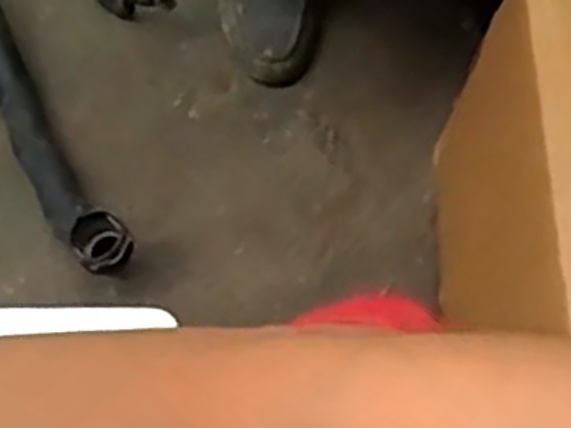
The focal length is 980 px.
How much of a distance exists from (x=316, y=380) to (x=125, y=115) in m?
0.79

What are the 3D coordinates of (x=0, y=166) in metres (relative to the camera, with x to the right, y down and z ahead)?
(-0.287, -0.048, 0.989)

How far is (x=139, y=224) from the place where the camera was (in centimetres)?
96.8

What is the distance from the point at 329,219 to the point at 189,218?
141mm

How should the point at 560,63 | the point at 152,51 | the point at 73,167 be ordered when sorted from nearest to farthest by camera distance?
the point at 560,63 < the point at 73,167 < the point at 152,51

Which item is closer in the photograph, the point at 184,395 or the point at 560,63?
the point at 184,395

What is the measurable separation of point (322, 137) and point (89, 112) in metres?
0.24

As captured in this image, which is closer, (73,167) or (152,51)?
(73,167)

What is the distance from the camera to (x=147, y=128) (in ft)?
3.36

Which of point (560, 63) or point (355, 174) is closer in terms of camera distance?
point (560, 63)

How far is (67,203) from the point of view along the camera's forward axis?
964mm

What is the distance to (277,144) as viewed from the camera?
101.6 cm

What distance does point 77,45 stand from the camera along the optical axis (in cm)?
106.9

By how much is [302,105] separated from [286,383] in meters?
0.77

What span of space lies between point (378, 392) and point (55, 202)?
74.3 cm

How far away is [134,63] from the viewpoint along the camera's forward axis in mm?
1066

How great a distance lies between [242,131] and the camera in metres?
1.03

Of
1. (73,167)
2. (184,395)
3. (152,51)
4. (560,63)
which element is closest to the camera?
(184,395)

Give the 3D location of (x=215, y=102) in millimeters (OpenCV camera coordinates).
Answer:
(-75, -120, 1043)

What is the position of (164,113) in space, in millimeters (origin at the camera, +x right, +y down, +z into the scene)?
(-128, -106, 1034)

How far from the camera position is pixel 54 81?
1.03 m

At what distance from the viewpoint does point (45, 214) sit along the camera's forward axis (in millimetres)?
969

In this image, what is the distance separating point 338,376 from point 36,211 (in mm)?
753
